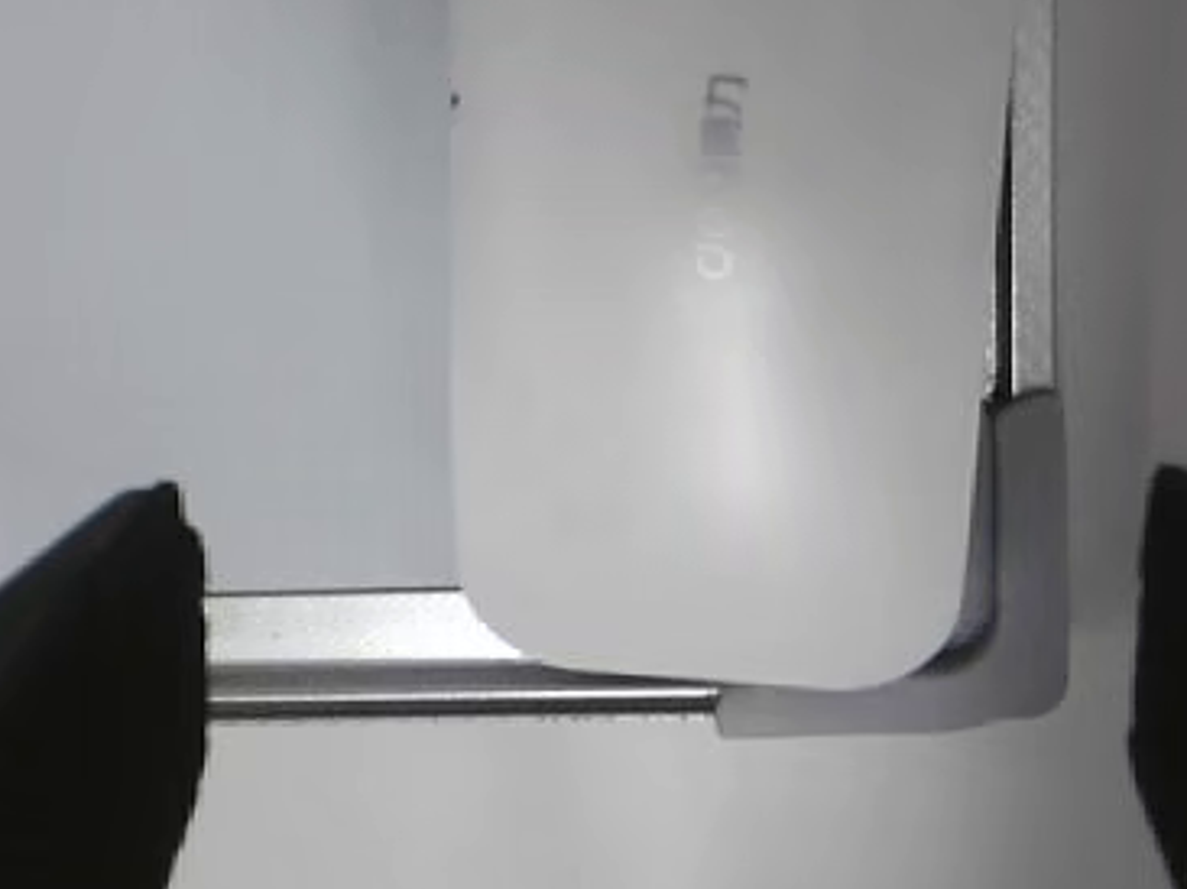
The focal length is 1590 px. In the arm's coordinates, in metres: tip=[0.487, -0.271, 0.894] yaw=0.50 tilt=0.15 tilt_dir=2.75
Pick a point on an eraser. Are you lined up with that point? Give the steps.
Eraser: at (737, 82)
Spot straight below the gripper: (706, 303)
Offset right in the picture ~ 0.002 m
Offset up in the picture ~ 0.025 m
Picture right, in the arm's axes = (cos(yaw), sin(yaw)) = (cos(0.50), sin(0.50)) = (0.878, 0.479)
Picture up, in the arm's axes = (-sin(yaw), cos(yaw)) = (-0.479, 0.878)
Move = offset right * picture right + offset up * picture up = 0.002 * (0.878, 0.479) + 0.025 * (-0.479, 0.878) = (-0.010, 0.023) m
New position = tip + move = (0.487, -0.271) + (-0.010, 0.023) = (0.477, -0.248) m
Distance to move = sqrt((-0.010)**2 + 0.023**2) = 0.025 m
Lined up (within 0.02 m)? 0.025 >= 0.02, so no
